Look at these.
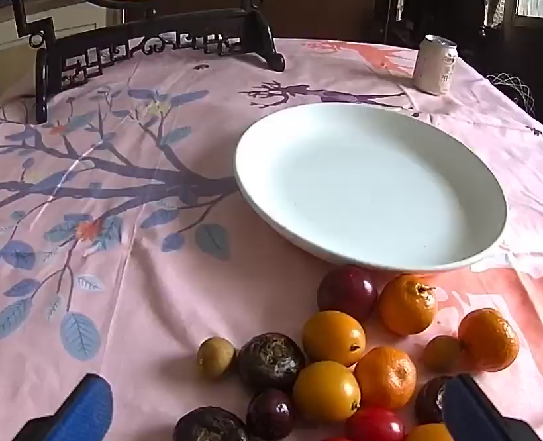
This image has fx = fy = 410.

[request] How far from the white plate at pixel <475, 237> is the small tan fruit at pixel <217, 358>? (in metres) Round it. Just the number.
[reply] 0.24
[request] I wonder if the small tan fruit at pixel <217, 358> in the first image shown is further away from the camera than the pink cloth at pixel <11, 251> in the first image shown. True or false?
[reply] false
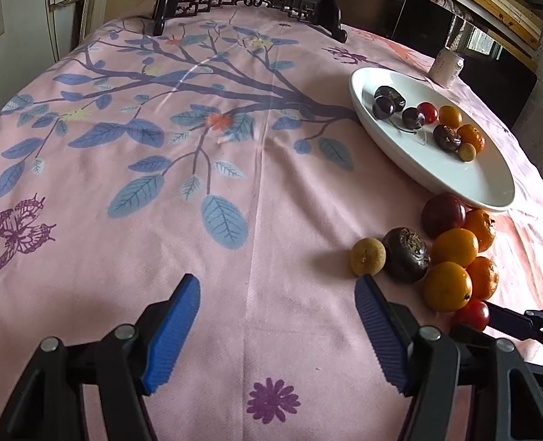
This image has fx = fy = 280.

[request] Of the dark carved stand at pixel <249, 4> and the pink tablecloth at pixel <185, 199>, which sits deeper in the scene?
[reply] dark carved stand
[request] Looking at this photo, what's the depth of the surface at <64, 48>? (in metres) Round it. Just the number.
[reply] 0.91
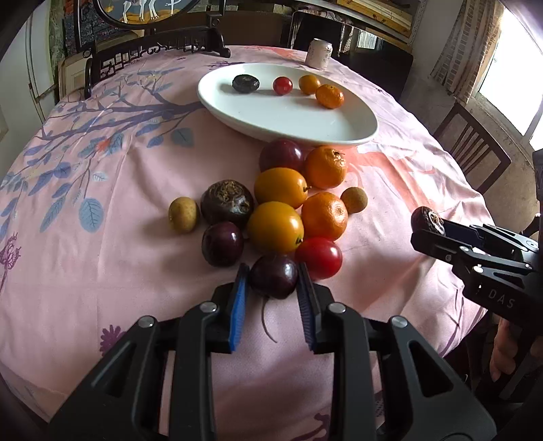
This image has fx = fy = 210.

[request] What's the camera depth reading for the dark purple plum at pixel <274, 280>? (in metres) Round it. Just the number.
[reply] 0.10
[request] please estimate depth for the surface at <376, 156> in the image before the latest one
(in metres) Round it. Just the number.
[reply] 0.25
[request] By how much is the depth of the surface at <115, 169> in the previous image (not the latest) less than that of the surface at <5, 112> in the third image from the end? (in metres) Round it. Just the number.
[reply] 0.32
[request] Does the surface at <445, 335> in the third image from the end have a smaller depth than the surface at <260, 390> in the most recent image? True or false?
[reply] false
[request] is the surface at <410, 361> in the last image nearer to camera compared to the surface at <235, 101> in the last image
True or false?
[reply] true
